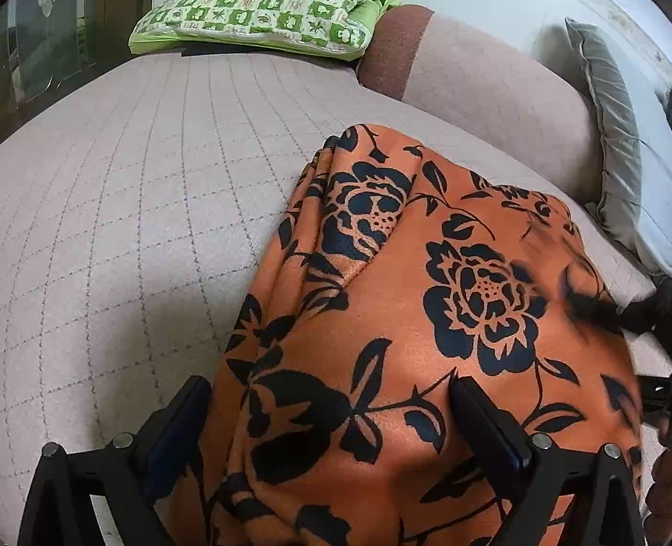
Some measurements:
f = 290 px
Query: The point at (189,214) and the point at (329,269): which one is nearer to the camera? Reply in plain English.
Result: That's the point at (329,269).
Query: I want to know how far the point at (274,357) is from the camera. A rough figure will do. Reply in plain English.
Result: Looks like 9 cm.
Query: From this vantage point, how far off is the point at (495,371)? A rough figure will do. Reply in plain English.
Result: About 10 cm from the camera.
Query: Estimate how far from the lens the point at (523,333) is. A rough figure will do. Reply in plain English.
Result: That's 12 cm.
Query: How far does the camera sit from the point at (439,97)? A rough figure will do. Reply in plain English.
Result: Its depth is about 40 cm.
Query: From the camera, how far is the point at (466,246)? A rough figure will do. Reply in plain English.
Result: Roughly 14 cm.
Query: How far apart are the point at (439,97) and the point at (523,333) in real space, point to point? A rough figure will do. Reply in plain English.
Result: 43 cm or so.
